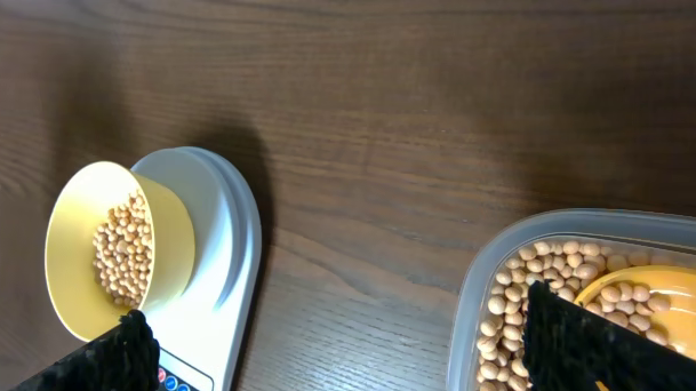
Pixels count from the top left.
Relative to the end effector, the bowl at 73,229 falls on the left.
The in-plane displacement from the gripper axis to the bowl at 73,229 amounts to 19.2 cm left and 6.1 cm down.
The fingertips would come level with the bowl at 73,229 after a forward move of 17.1 cm.
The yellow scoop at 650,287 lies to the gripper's right.
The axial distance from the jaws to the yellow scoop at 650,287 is 4.3 cm.
